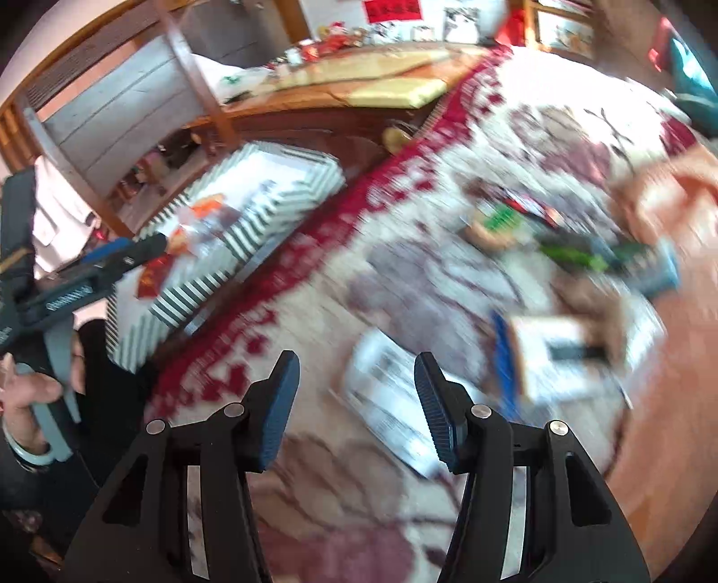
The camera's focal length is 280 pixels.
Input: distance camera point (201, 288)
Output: Depth: 24.0 centimeters.
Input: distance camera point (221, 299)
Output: Depth: 25.8 centimeters.
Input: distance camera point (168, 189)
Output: Depth: 167.7 centimeters.
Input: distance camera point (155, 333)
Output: Depth: 22.0 centimeters.
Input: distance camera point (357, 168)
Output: Depth: 33.2 centimeters.
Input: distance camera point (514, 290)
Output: Depth: 19.3 centimeters.
